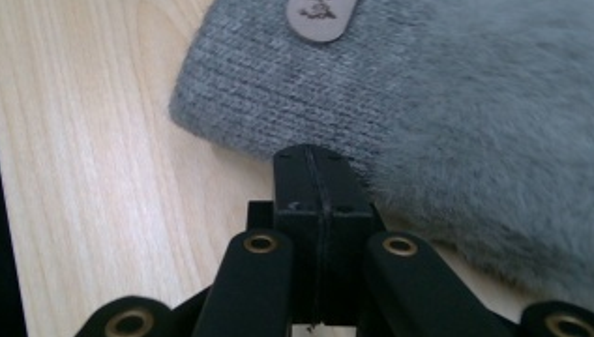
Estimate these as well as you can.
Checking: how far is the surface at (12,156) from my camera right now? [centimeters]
13.9 centimeters or so.
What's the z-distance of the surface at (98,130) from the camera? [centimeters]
Maybe 14.0 centimeters.
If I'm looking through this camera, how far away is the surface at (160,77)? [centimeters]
It's roughly 14.5 centimeters from the lens.
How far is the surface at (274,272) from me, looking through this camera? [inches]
Looks like 2.6 inches.
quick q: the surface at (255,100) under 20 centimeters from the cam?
yes
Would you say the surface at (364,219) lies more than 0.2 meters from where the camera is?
no
